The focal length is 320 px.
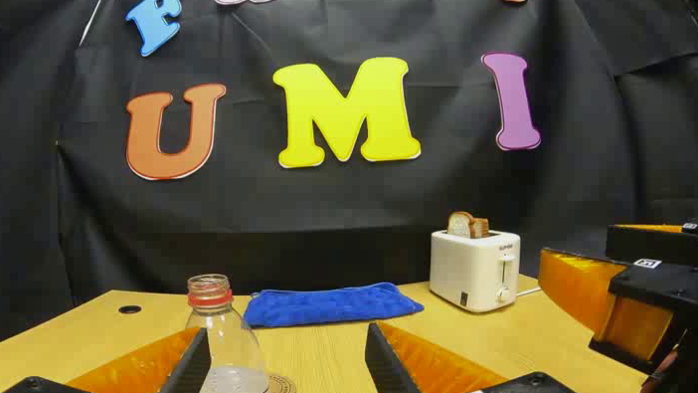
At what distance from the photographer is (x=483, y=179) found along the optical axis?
2.642 feet

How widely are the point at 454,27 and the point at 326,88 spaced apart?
0.496 metres

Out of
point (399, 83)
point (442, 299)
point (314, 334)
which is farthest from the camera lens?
point (399, 83)

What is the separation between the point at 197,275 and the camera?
69.2 centimetres

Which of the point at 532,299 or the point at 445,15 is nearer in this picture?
the point at 532,299

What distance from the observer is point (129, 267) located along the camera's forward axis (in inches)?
26.40

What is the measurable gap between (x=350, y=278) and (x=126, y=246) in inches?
23.10

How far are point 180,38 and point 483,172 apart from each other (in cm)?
97.1

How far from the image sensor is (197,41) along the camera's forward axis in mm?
742

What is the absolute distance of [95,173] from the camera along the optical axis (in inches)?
26.35

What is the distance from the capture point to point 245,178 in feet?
2.370

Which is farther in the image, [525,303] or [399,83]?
[399,83]

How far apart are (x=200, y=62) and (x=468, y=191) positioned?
82.7 cm

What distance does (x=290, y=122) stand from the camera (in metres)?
0.743

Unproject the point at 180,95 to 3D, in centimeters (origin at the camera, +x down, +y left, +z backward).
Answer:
(-31.5, 43.9, -72.2)

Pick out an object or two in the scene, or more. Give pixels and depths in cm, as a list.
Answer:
- coaster (280, 388): 31.5 cm

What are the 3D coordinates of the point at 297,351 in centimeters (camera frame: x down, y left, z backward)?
(26.5, 6.8, -42.1)

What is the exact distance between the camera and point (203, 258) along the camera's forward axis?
2.282 feet
